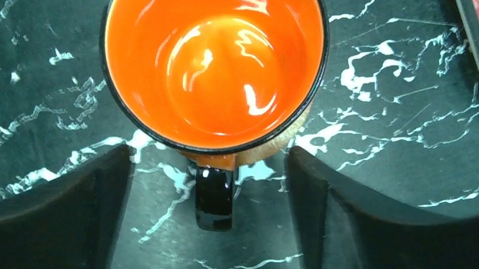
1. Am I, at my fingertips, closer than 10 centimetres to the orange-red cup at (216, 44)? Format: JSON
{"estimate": true}
